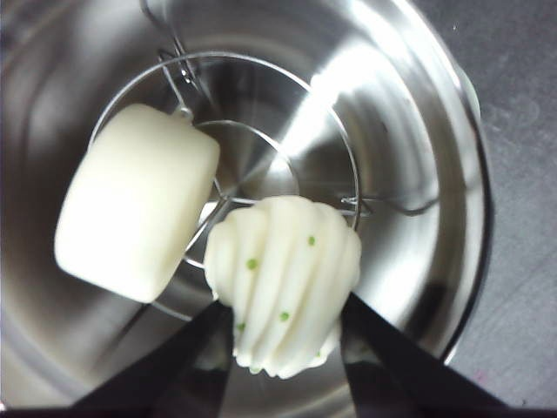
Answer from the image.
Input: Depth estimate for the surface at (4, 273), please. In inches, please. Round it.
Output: Its depth is about 5 in.
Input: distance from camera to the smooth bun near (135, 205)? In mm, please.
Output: 112 mm.
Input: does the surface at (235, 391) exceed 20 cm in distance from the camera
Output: no
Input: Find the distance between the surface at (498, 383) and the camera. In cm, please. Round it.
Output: 27 cm.
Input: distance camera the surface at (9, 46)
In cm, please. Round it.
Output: Its depth is about 13 cm.
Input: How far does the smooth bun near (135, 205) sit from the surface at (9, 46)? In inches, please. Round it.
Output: Straight line: 3 in.
